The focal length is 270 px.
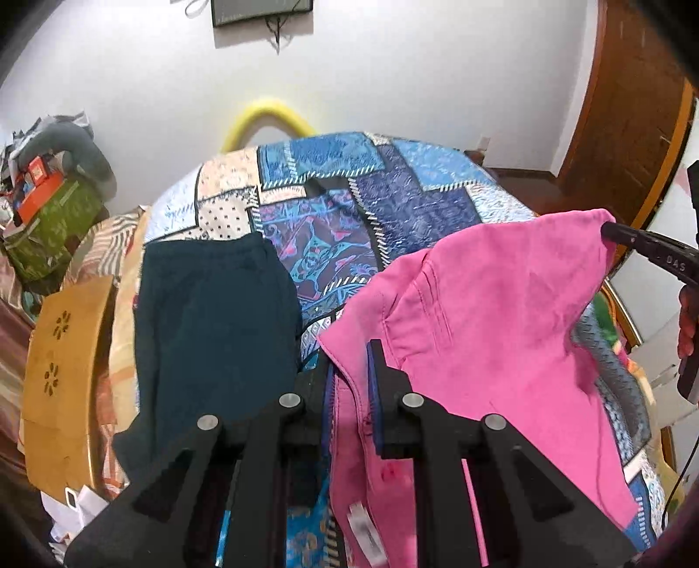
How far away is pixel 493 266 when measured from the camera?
6.53 inches

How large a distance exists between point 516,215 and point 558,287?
301 mm

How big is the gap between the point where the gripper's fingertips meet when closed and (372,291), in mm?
33

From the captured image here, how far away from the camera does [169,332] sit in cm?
24.7

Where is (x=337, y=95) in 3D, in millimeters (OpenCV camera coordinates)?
(-59, -850, 1020)

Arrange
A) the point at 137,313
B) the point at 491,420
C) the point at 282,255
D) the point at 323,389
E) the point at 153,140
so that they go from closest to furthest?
the point at 491,420 < the point at 323,389 < the point at 137,313 < the point at 282,255 < the point at 153,140

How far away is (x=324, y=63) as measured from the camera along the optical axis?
876 mm

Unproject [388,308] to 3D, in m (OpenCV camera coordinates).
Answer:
(0.019, 0.014, 0.138)

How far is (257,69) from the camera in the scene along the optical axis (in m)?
0.820

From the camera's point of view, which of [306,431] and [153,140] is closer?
[306,431]

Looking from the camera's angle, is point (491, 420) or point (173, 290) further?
point (173, 290)

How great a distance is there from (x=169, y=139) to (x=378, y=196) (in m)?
1.124

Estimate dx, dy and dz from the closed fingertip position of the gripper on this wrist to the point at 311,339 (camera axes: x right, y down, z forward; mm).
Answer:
(-44, 29, 162)

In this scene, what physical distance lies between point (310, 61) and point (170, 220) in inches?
37.37

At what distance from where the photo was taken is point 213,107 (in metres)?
0.888

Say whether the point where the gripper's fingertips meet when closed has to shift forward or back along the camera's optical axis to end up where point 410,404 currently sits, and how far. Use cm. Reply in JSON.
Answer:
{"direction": "back", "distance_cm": 5.7}

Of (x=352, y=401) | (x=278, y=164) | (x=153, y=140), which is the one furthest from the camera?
(x=153, y=140)

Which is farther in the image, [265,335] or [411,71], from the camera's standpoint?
[411,71]

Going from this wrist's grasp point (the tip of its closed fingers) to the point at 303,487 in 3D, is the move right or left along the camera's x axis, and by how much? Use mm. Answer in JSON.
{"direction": "left", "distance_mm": 37}

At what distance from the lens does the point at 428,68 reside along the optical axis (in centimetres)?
96.6

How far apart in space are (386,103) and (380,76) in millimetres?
151

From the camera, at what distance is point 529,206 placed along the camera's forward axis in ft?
4.638

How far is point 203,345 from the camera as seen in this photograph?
24.4 cm

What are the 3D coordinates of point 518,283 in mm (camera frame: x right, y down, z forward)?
(122, 2, 168)

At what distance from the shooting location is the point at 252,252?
0.302 meters

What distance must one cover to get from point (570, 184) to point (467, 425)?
2316mm

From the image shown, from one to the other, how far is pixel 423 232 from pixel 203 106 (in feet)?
3.670
